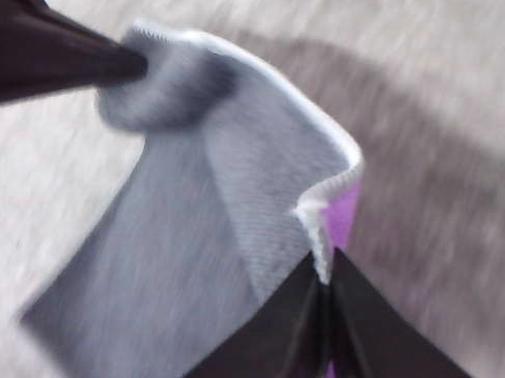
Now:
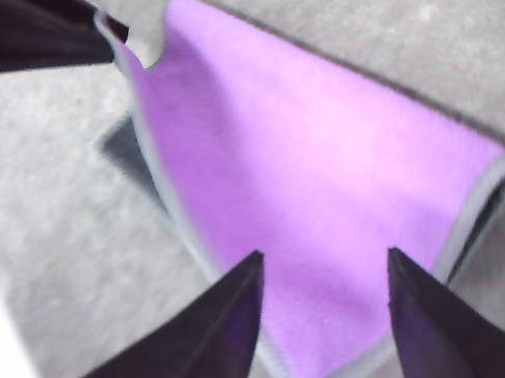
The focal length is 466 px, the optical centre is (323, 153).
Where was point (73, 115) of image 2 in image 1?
[10, 260]
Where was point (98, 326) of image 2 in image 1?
out of view
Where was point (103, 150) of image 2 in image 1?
[23, 323]
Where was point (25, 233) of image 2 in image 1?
out of view
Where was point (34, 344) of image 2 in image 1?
out of view
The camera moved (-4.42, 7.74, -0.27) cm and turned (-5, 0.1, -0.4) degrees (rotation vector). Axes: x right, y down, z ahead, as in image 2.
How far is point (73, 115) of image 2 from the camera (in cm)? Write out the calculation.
Same point in image 1: (10, 260)
Lens distortion: small
Corrected for the turn = (10, 260) rotated by (5, -0.1, 0.4) degrees = (13, 216)
Parallax in y = 216 − 115 = 101 px
Pixels from centre = 216 − 153 = 63 px
Depth = (focal length × move down − pixels from centre × move ahead) ÷ parallax = (466 × 7.74 − 63 × (-0.27)) ÷ 101 = (3606.84 − (-17.01)) ÷ 101 = 3623.85 ÷ 101 = 35.9 cm
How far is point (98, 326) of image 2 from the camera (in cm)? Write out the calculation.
Same point in image 1: out of view, so can't triangulate
Depth ≈ 27.6 cm
